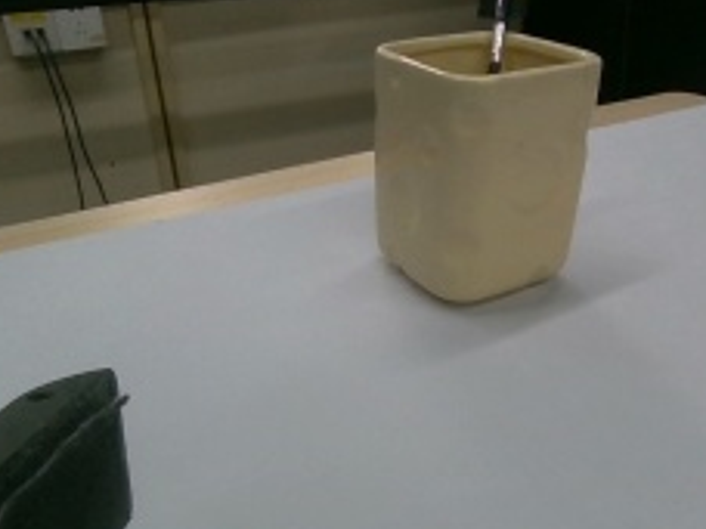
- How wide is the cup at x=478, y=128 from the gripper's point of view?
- around 0.097 metres
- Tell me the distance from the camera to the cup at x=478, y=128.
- around 0.271 metres
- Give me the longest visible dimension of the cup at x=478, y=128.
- around 0.136 metres
